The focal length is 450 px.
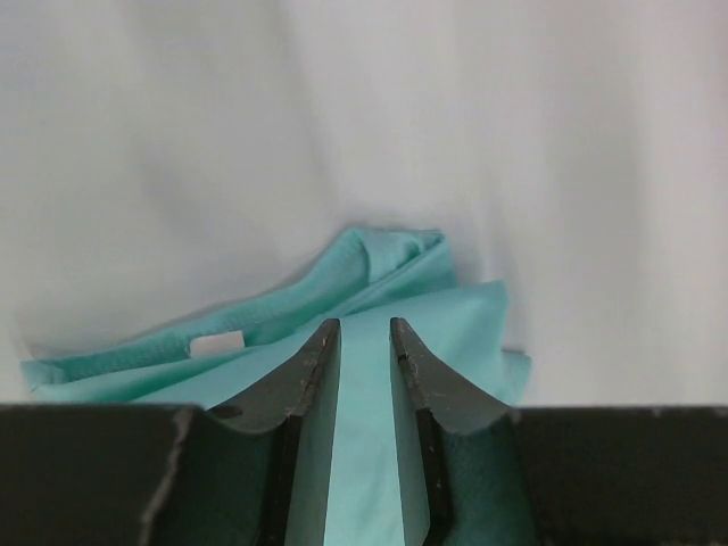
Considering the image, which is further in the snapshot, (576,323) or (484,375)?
(576,323)

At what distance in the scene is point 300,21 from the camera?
193 mm

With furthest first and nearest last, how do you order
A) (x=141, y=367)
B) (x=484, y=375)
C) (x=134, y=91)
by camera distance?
(x=484, y=375) → (x=141, y=367) → (x=134, y=91)

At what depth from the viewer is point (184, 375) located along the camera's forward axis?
206mm

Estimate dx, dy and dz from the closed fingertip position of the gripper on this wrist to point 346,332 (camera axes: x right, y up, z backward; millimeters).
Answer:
(-8, -9, -62)

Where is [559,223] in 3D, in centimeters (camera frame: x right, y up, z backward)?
(10.9, 3.0, -25.2)

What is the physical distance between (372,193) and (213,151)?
0.247ft

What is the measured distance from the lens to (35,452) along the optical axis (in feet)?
0.107

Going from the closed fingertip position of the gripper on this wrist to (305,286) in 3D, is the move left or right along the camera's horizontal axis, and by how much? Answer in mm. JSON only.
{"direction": "left", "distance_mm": 28}

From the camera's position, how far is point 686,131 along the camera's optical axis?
0.264 metres

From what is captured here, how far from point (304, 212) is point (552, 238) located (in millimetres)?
142

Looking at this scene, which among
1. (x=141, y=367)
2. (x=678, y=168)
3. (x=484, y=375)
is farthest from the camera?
(x=678, y=168)

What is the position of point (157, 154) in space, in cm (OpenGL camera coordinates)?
(-9.0, 5.2, -18.8)

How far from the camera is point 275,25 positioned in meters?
0.190

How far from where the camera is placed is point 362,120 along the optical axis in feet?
0.686

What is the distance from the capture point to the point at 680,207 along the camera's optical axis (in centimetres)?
27.5

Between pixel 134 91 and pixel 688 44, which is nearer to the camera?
pixel 134 91

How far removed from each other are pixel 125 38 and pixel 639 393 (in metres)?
0.353

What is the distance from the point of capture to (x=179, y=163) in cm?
19.1

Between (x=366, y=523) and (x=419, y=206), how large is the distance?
0.165 metres

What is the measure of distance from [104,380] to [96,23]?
0.149 meters

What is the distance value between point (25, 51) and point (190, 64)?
0.059 meters

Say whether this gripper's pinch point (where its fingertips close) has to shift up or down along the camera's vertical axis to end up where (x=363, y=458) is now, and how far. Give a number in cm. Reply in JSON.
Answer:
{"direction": "down", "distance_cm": 7.4}

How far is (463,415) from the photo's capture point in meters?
0.071

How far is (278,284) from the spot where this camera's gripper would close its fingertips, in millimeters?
78

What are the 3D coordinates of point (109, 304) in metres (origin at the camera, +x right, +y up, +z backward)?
(-0.114, -0.012, -0.195)

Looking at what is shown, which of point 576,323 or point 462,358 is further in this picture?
point 576,323
